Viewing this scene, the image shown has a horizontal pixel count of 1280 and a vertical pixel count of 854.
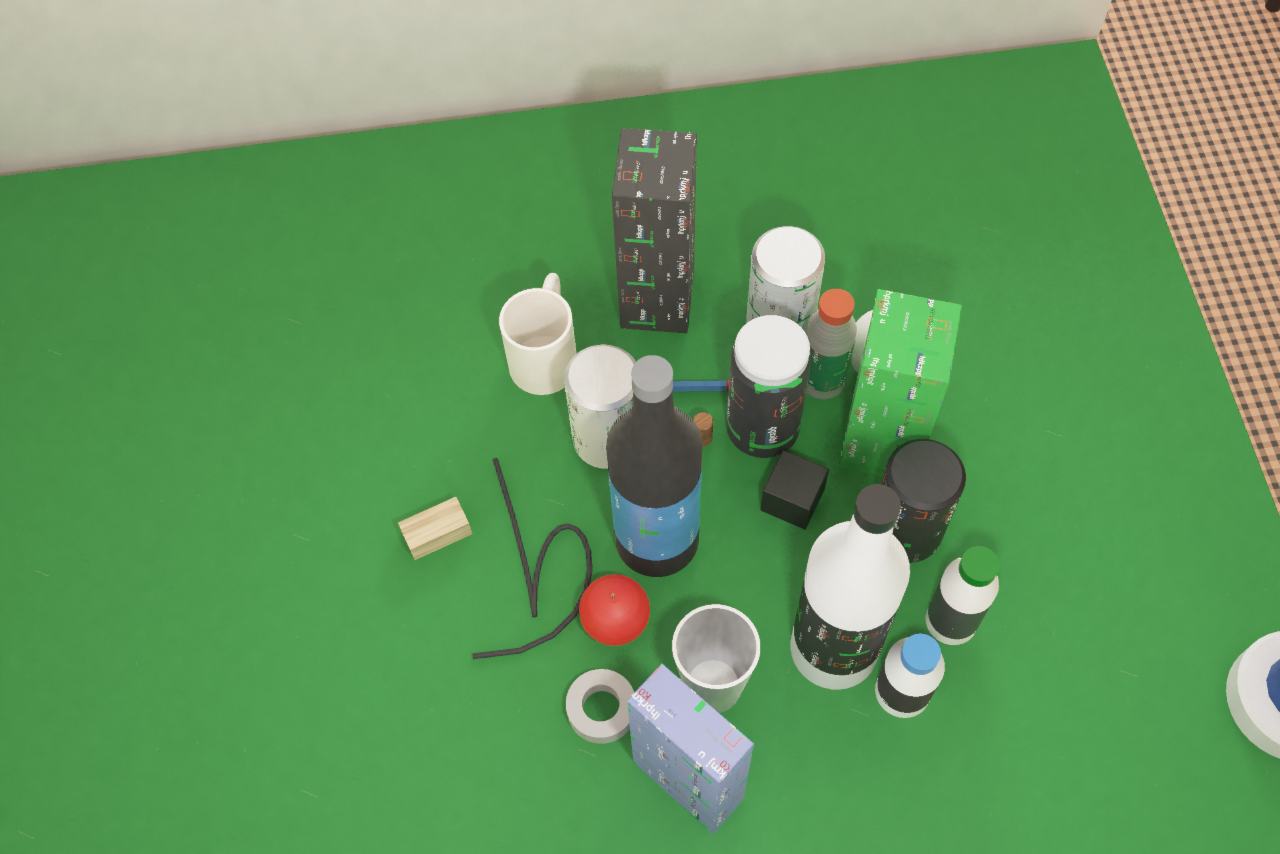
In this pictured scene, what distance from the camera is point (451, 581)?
1260 mm

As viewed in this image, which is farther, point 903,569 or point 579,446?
point 579,446

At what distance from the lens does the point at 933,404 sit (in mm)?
1160

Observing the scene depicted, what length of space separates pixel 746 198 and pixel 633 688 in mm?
529

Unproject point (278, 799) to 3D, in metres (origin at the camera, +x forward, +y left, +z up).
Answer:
(1.174, 0.301, -0.310)

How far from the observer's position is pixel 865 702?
120.0 cm

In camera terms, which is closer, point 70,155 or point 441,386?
point 441,386

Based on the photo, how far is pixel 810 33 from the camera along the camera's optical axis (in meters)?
1.49

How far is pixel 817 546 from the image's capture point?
1057mm

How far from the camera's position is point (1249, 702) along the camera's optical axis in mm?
1158

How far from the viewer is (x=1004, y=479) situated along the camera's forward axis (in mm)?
1294

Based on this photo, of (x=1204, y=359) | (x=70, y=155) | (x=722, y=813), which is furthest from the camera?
(x=70, y=155)

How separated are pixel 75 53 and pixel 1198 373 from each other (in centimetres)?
112.3

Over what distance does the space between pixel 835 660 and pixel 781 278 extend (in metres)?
0.34

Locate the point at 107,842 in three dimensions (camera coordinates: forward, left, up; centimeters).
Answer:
(116.1, 43.9, -34.2)

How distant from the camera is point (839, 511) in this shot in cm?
128.3

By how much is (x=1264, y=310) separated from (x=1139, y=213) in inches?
40.75

